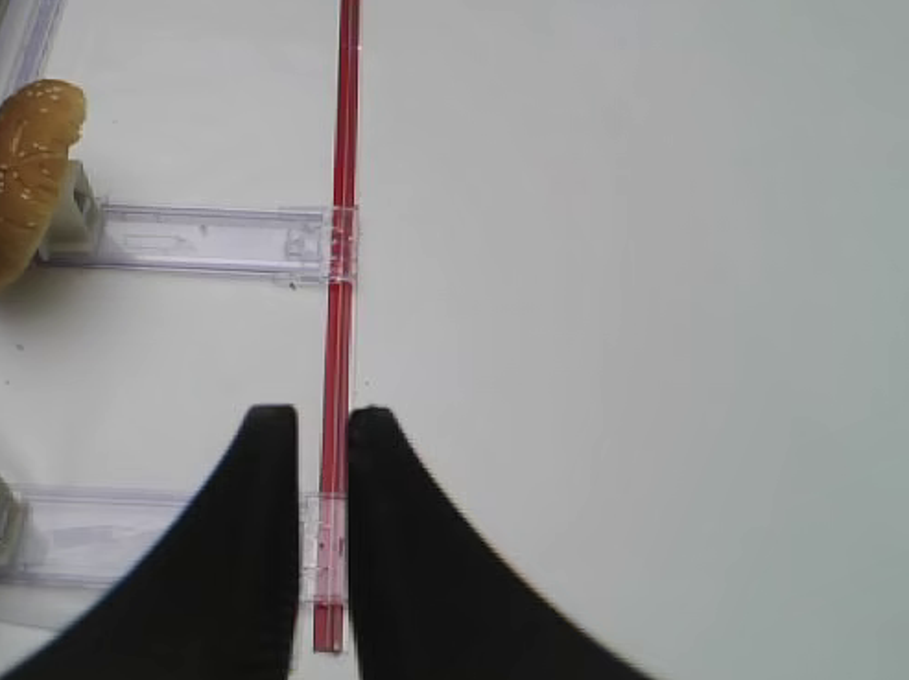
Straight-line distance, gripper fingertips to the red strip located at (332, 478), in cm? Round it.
23
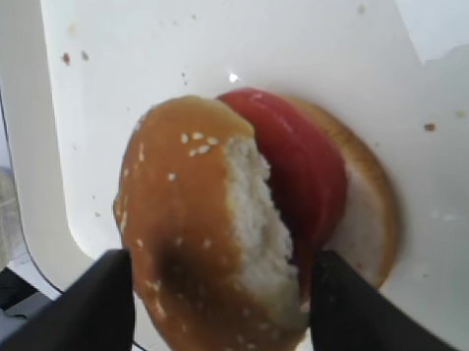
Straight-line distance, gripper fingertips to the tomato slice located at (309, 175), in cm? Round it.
4
